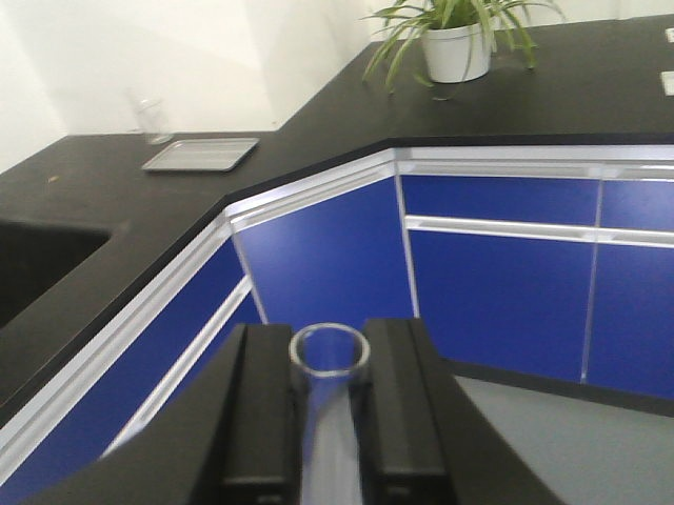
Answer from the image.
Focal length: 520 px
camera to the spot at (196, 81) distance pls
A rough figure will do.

48 inches

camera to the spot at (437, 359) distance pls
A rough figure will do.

4 inches

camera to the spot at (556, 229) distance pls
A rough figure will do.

42 inches

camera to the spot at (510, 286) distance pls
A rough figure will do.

47 inches

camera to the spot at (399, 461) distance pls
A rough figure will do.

3 inches

